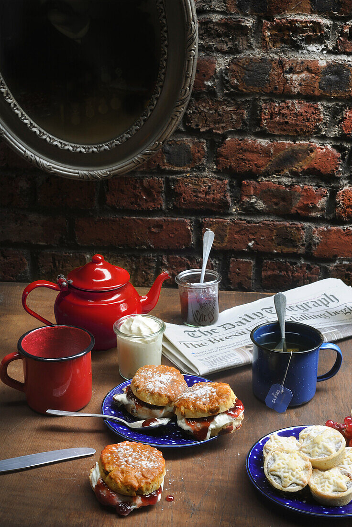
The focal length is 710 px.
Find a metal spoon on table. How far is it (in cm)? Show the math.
Location: (114, 418)
Edge pixels: (46, 410), (166, 424)
Apparent span = √((166 - 46)² + (424 - 410)²) = 121 px
Real span ≈ 14.1 cm
Depth = focal length · real span / apparent span = 710 · 14.1 / 121 = 82.7 cm
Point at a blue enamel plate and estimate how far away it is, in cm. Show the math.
Location: (156, 436)
Edge pixels: (101, 411), (215, 438)
Apparent span = √((215 - 101)² + (438 - 411)²) = 117 px
Real span ≈ 13.5 cm
Depth = focal length · real span / apparent span = 710 · 13.5 / 117 = 81.9 cm
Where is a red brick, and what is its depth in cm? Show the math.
Location: (277, 158)
Edge pixels: (218, 154), (340, 160)
Apparent span = √((340 - 218)² + (160 - 154)²) = 122 px
Real span ≈ 21.3 cm
Depth = focal length · real span / apparent span = 710 · 21.3 / 122 = 124.0 cm
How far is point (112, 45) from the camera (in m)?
1.154
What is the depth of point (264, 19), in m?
1.167
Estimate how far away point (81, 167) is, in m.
1.232
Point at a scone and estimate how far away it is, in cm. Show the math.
Location: (128, 476)
Edge pixels: (93, 489), (164, 463)
Apparent span = √((164 - 93)² + (489 - 463)²) = 76 px
Real span ≈ 7.9 cm
Depth = focal length · real span / apparent span = 710 · 7.9 / 76 = 73.8 cm
